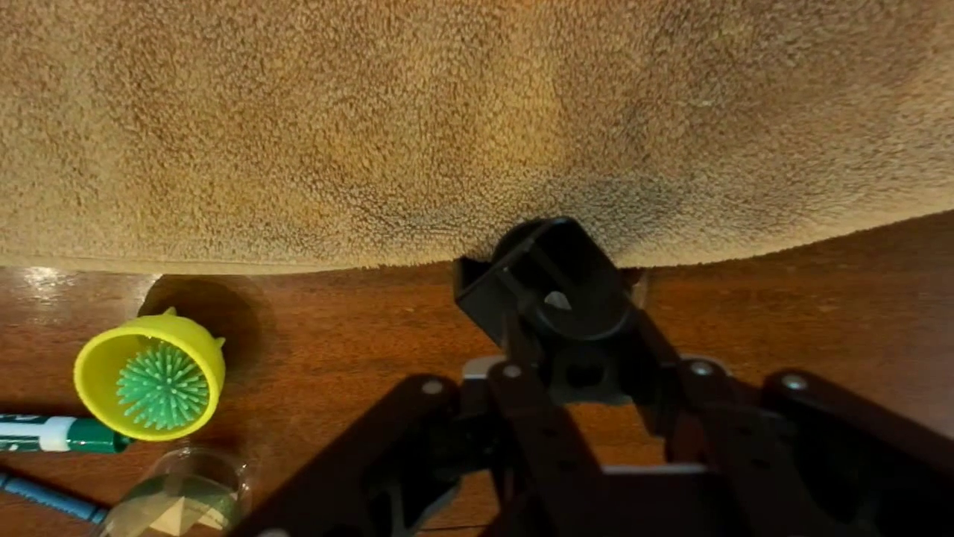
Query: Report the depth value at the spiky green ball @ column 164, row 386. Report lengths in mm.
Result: About 243mm.
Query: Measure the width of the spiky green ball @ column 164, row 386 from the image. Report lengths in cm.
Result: About 3.3cm.
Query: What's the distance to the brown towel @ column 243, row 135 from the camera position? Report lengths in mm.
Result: About 227mm.
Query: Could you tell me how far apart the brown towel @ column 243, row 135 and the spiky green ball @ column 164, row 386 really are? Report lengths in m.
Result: About 0.117m.
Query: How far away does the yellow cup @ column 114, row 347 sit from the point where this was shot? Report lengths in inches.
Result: About 9.3in.
